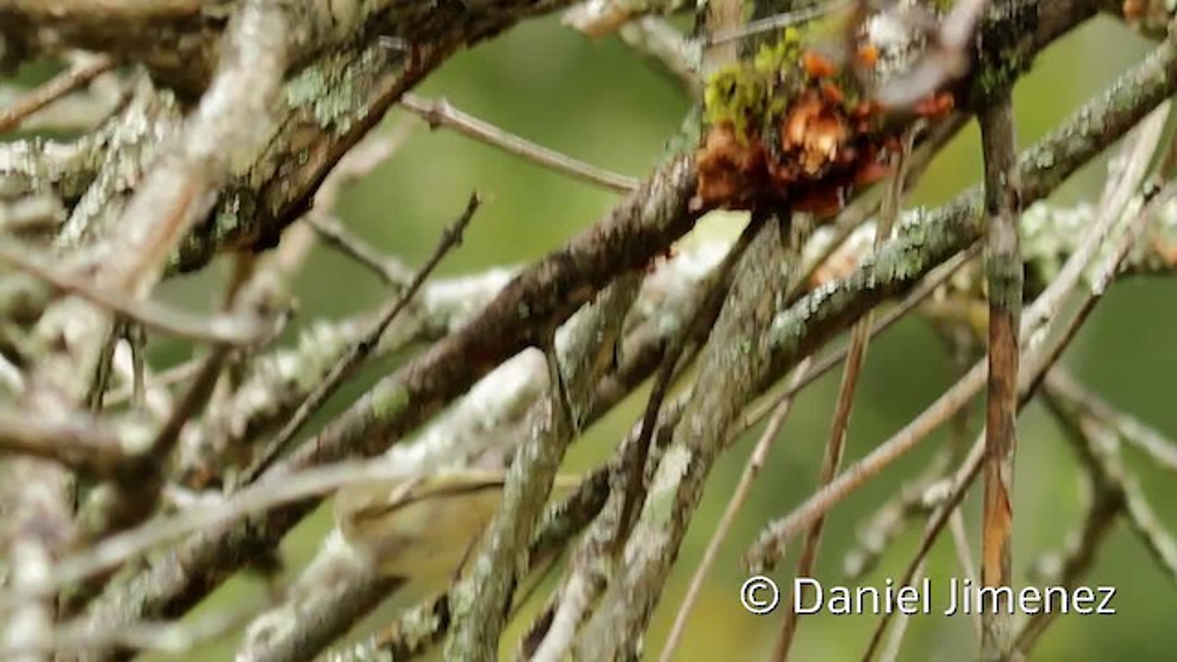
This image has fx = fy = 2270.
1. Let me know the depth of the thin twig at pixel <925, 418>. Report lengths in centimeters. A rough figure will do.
~73 centimeters.
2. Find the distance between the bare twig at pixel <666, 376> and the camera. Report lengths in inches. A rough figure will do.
~28 inches.
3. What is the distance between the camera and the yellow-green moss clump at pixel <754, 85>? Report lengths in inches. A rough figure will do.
~25 inches.
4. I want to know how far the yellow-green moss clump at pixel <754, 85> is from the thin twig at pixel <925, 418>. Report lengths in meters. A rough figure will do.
~0.14 meters.
